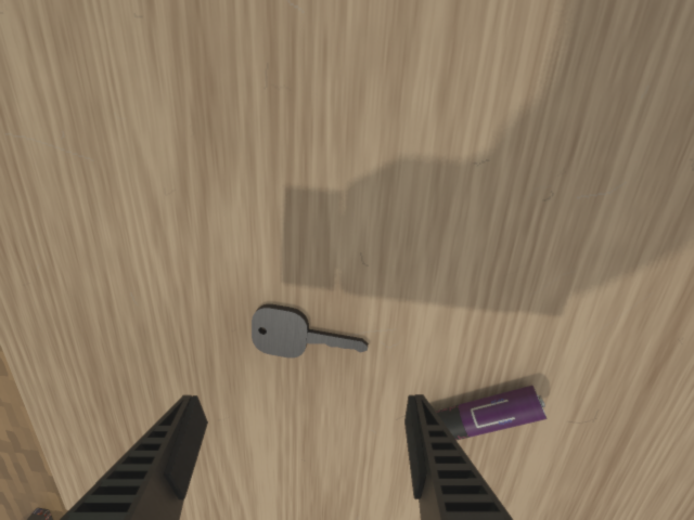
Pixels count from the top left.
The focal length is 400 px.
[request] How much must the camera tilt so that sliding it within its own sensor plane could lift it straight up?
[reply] about 64 degrees
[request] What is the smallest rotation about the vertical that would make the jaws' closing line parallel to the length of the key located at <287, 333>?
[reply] about 7 degrees
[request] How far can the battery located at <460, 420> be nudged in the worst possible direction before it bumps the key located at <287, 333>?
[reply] about 0.04 m
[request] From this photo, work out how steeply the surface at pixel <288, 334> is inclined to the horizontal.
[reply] about 0 degrees
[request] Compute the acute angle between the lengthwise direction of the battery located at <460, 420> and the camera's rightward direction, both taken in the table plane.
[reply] about 28 degrees
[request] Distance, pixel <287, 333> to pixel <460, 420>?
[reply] about 0.09 m
